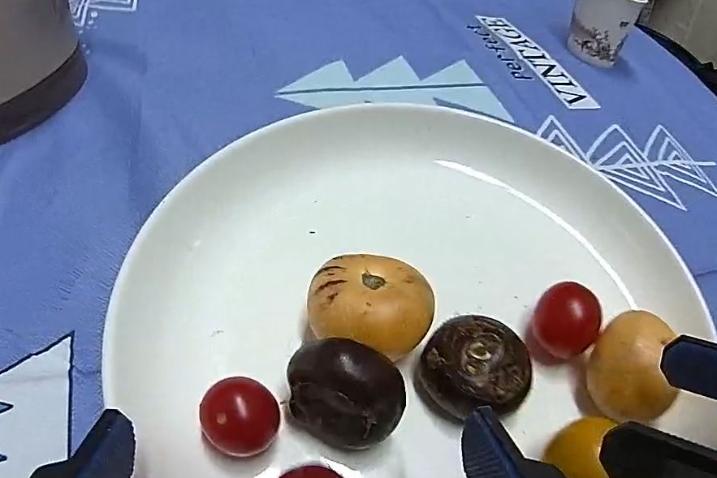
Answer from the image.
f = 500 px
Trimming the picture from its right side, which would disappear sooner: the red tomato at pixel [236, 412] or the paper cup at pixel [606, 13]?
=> the paper cup
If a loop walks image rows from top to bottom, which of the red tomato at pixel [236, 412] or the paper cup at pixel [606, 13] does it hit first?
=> the paper cup
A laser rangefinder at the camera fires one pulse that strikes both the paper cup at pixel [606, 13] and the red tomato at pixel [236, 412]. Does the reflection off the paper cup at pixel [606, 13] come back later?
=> yes
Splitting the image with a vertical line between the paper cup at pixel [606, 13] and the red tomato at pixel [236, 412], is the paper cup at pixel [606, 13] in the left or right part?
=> right
